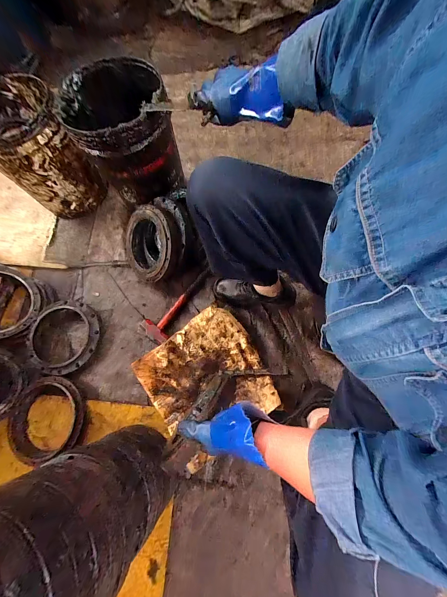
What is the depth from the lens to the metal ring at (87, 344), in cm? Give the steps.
Edges: (63, 301), (63, 376)
True size across the line of sight ≈ 25.0 cm
Size in the image = 376 − 301 = 75 px
Focal length ≈ 230 px
Distance from the camera = focal length × true size ÷ size in the image = 230 × 25.0 ÷ 75 = 76.7 cm
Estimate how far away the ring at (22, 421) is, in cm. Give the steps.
Edges: (43, 377), (43, 463)
True size across the line of sight ≈ 26.2 cm
Size in the image = 463 − 377 = 86 px
Distance from the camera = focal length × true size ÷ size in the image = 230 × 26.2 ÷ 86 = 70.1 cm
